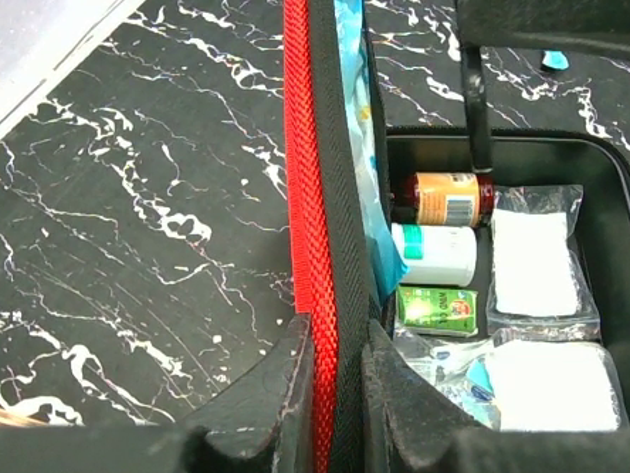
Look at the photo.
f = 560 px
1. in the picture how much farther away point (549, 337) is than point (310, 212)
29 centimetres
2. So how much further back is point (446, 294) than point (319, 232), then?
28 centimetres
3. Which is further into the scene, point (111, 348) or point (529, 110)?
point (529, 110)
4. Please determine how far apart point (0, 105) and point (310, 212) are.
47 centimetres
